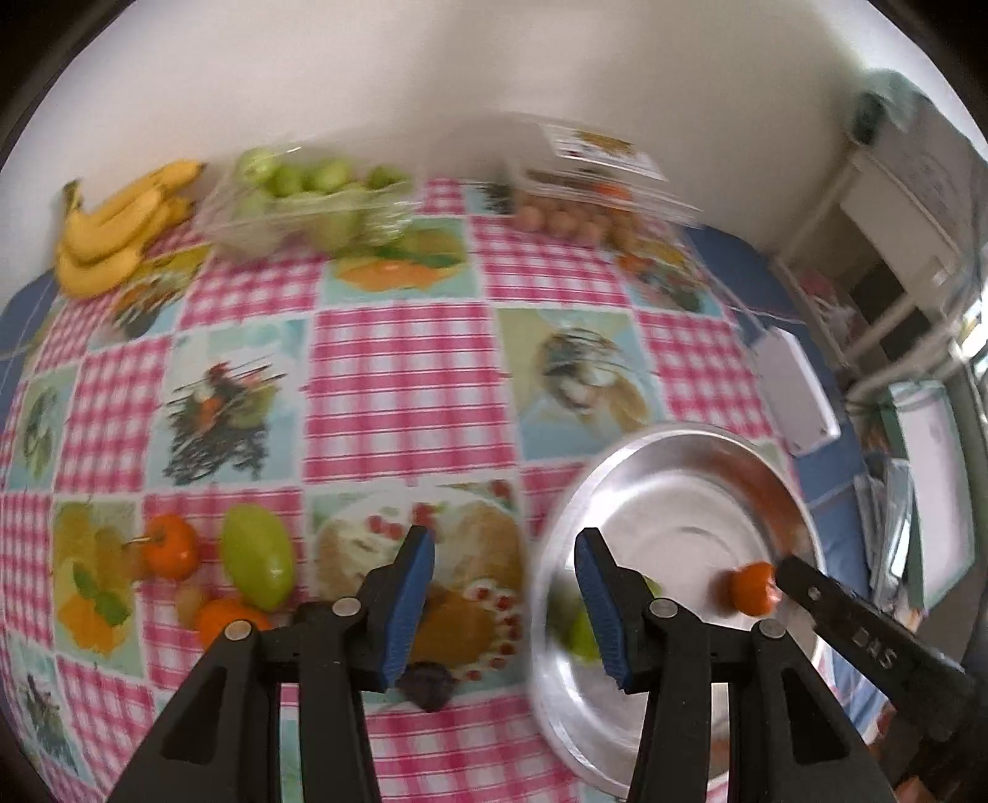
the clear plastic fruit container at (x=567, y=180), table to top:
8.5 cm.
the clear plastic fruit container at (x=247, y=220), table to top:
5.5 cm.
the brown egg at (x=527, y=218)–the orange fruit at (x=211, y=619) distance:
36.5 cm.
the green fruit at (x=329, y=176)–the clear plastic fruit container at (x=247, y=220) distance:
10.5 cm.
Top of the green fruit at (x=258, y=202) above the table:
5.4 cm.
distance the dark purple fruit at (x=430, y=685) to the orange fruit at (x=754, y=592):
19.6 cm.
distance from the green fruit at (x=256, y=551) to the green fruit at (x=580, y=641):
15.7 cm.
